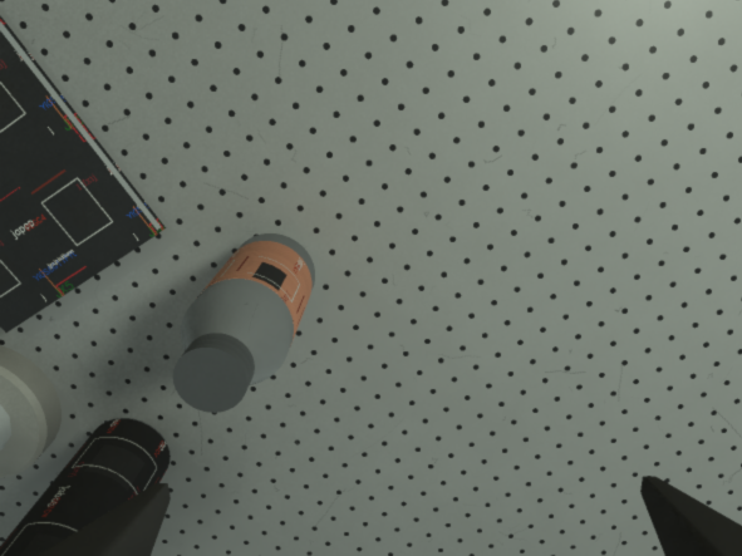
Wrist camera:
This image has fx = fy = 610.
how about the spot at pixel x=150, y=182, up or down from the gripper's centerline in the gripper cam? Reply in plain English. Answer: In this camera frame, the fingers aim at the spot at pixel x=150, y=182 once they move up.
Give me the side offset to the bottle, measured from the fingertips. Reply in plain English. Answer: The side-to-side move that centers the gripper on the bottle is 68 millimeters left.
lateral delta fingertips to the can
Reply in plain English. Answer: Centering the tool tip on the can calls for a sideways translation of 170 millimeters left.
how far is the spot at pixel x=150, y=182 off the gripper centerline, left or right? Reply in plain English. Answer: The arm's lateral step to align the jaws with the spot at pixel x=150, y=182 is 143 millimeters left.
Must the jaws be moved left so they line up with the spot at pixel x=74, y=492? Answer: yes
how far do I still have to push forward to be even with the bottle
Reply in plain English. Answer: Counting only the direction the gripper points, the bottle is ahead of the jaw tips by 129 millimeters.
